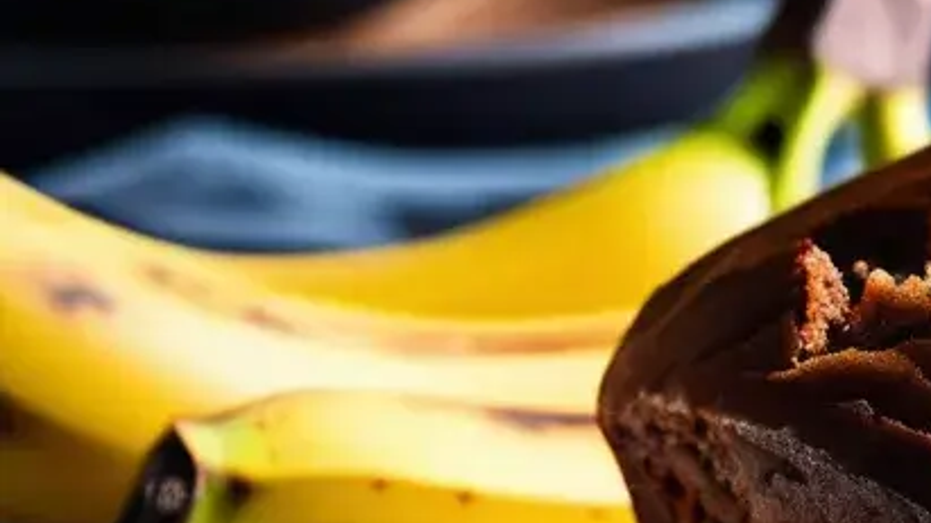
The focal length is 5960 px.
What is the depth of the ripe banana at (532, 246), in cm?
127.7
